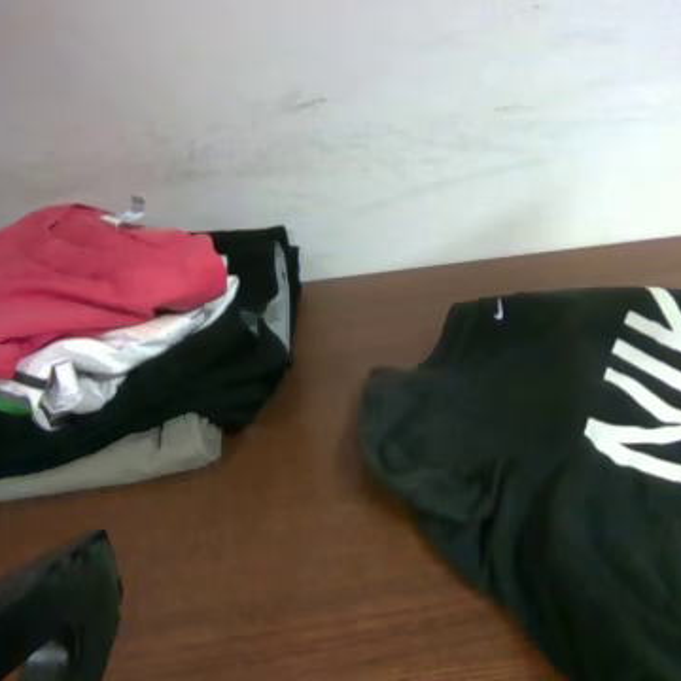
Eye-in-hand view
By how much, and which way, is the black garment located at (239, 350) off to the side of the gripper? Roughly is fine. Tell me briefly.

About 123 millimetres left, I think.

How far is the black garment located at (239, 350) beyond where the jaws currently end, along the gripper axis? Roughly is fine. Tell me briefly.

I'd say 300 millimetres.

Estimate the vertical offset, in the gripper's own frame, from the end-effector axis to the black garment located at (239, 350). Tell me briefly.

The gripper should go 115 millimetres down.

